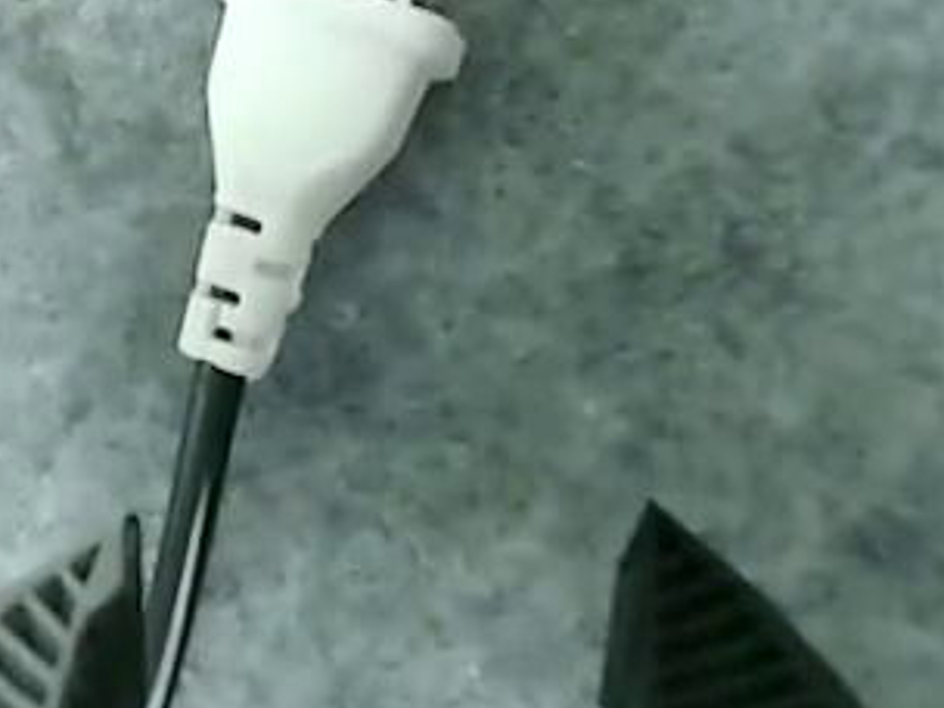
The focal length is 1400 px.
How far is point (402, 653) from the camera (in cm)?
14.4
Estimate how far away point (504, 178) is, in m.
0.14
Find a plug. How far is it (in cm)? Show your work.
Pixel: (321, 72)
Endpoints: (205, 93), (415, 112)
Apparent size = √((415 - 205)² + (112 - 93)²) = 211 px
True size ≈ 2.0 cm
Depth = focal length · true size / apparent size = 1400 · 2.0 / 211 = 13.3 cm
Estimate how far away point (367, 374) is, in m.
0.14
